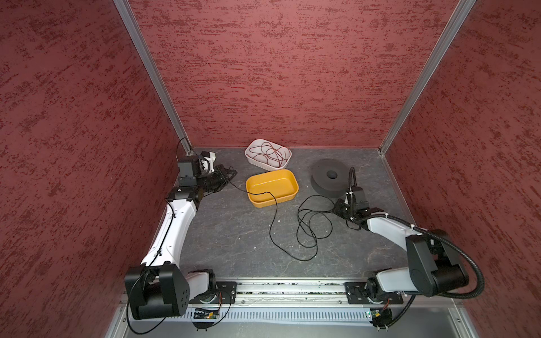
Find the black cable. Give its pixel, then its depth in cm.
(292, 258), 83.7 cm
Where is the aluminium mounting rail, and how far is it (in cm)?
(256, 291), 77.2 cm
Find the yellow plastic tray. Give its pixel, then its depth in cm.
(283, 185), 106.8 cm
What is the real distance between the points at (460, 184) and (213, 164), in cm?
90.4
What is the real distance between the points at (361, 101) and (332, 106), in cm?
14.1
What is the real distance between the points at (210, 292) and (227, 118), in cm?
80.7
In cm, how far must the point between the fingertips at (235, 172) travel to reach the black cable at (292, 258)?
42.0
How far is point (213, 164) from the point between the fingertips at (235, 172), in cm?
10.5
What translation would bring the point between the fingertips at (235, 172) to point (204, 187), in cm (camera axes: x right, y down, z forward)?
-7.3, 4.5, -13.7
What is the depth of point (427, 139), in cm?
91.4
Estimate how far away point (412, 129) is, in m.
1.026
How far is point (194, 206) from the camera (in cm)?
56.0
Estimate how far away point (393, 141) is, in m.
1.179
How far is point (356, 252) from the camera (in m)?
0.862
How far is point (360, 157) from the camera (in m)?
1.207
